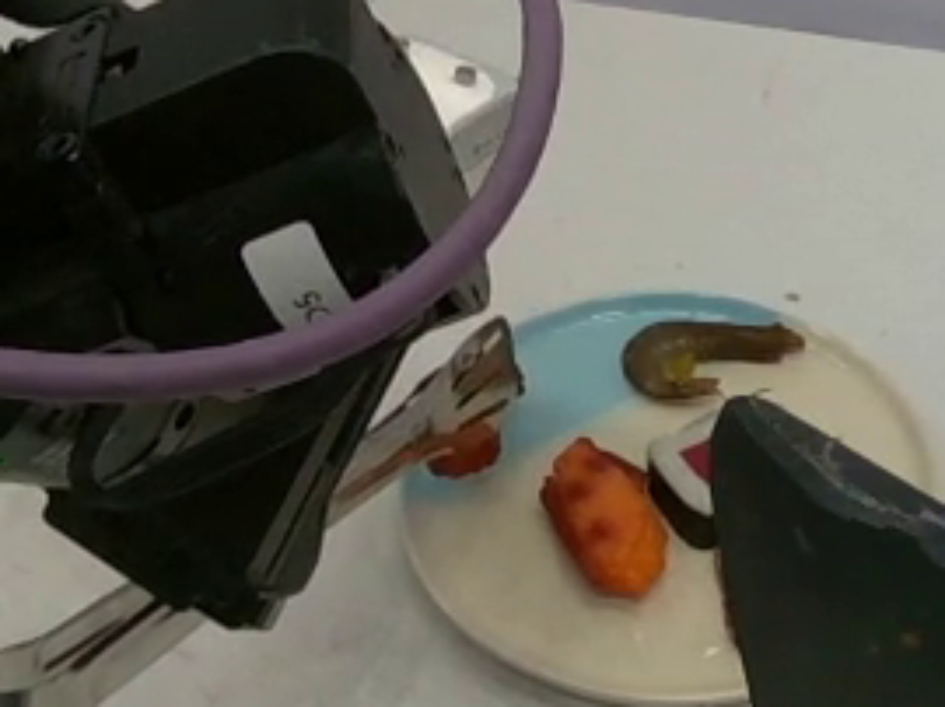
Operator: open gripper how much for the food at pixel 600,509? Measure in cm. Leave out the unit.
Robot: 3.8
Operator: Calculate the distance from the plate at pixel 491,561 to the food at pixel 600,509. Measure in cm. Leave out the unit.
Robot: 4.9
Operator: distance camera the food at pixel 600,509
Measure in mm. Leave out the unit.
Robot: 511
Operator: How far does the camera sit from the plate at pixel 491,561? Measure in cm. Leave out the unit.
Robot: 52.9
